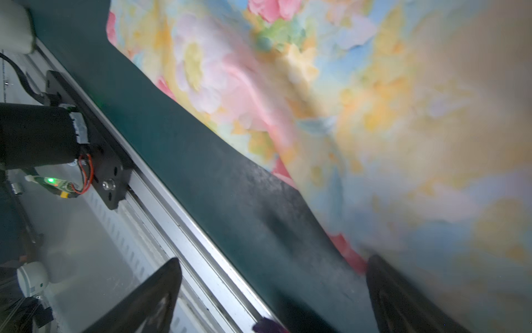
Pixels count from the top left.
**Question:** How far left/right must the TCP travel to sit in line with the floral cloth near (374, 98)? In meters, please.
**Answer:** right 0.052 m

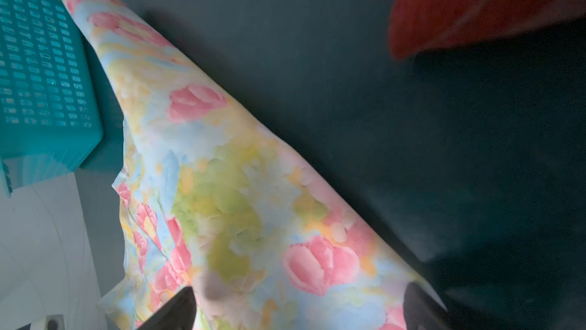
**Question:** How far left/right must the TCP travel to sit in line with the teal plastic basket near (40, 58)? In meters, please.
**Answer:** left 0.340 m

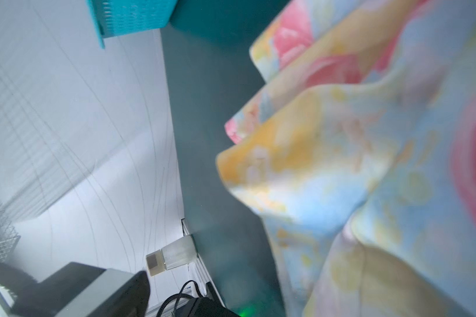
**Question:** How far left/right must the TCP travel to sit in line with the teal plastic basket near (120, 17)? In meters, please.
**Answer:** left 0.162 m

